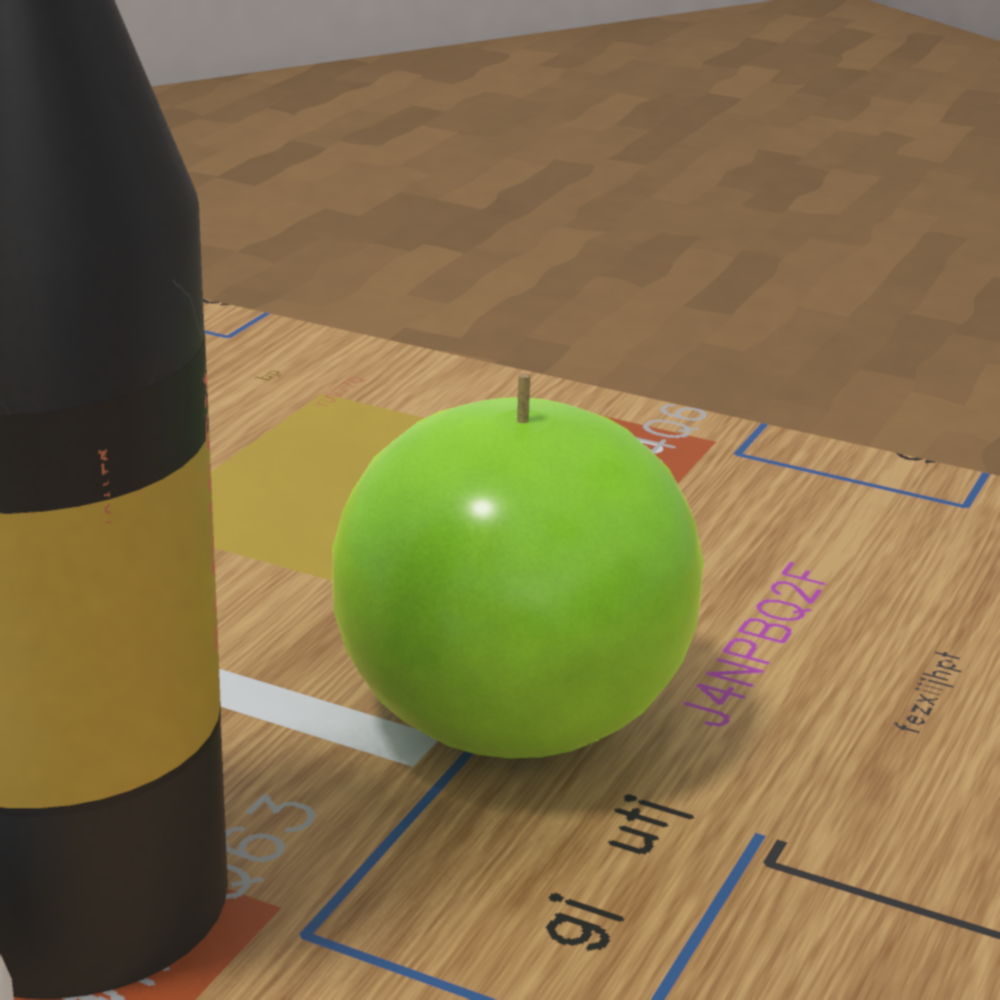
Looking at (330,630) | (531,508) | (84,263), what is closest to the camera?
(84,263)

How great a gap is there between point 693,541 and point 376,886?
95 mm

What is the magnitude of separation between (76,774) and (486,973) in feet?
0.280

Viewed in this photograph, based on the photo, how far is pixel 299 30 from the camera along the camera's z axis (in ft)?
10.324

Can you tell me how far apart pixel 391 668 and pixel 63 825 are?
0.083 m

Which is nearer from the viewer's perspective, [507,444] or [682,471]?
[507,444]

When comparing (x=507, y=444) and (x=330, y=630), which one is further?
(x=330, y=630)

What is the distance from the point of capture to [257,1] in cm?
308.6

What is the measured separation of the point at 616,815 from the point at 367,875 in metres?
0.054

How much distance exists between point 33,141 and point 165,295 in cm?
3.3

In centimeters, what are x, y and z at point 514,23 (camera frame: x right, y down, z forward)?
(2.5, -80.6, 336.8)

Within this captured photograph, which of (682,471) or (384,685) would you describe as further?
(682,471)

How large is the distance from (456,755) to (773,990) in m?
0.093

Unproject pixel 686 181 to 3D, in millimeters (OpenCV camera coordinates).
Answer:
(254, -434, 2709)

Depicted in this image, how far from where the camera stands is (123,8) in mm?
2968

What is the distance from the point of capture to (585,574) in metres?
0.386

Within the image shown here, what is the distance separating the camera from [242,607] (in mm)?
479

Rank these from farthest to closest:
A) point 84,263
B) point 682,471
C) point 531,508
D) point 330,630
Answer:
1. point 682,471
2. point 330,630
3. point 531,508
4. point 84,263

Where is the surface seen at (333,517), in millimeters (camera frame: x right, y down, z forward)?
(-44, 5, 521)

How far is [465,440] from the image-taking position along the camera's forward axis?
1.316ft

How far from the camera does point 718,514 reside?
529 mm

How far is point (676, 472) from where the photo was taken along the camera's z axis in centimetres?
55.1

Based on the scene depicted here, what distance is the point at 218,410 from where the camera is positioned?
57.8cm
